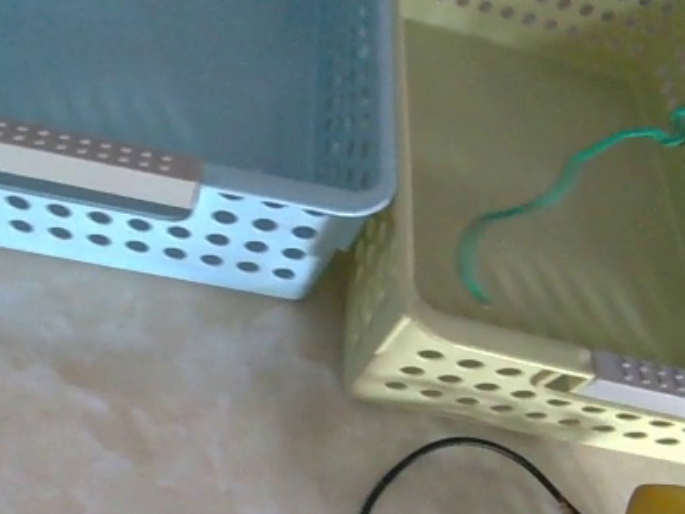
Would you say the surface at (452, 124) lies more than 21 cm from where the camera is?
Yes.
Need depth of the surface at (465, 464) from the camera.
~27.9 cm.
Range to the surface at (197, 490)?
~23.9 cm.
